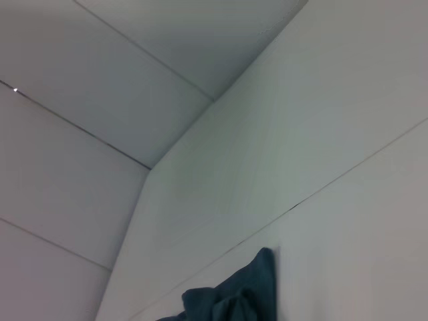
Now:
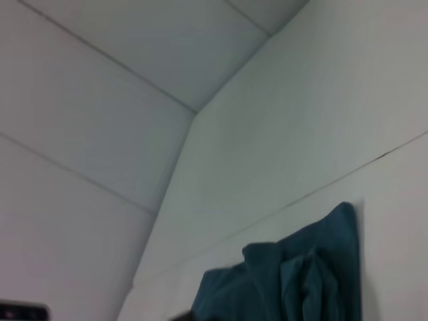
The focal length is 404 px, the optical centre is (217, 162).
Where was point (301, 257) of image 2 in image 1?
[228, 298]
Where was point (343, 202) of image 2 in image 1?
[263, 248]
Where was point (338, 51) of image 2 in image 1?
[265, 117]
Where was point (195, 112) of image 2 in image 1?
[149, 168]
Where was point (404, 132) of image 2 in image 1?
[309, 188]
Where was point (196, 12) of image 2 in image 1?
[146, 80]
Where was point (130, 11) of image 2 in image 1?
[84, 80]
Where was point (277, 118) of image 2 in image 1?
[218, 175]
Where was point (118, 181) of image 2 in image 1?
[73, 239]
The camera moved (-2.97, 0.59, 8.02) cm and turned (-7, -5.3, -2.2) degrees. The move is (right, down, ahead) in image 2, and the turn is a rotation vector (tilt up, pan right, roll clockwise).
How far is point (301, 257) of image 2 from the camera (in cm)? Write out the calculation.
In image 1: (228, 298)
Lens distortion: small
Corrected for the turn = (228, 298) rotated by (7, 5.3, 2.2) degrees = (260, 247)
Parallax in x = 260 - 301 = -41 px
Pixels from centre = 260 - 217 = 43 px
Depth = (focal length · move right - pixels from centre · move ahead) / parallax = (404 · (-2.97) - 43 · 8.02) / (-41) = (-1199.88 - 344.86) / (-41) = -1544.74 / (-41) = 37.7 cm
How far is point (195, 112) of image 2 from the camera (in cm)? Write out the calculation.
In image 1: (149, 168)
Lens distortion: small
Corrected for the turn = (149, 168) rotated by (7, 5.3, 2.2) degrees = (187, 117)
Parallax in x = 187 - 195 = -8 px, too small to triangulate
Depth by eye ≈ 130.8 cm
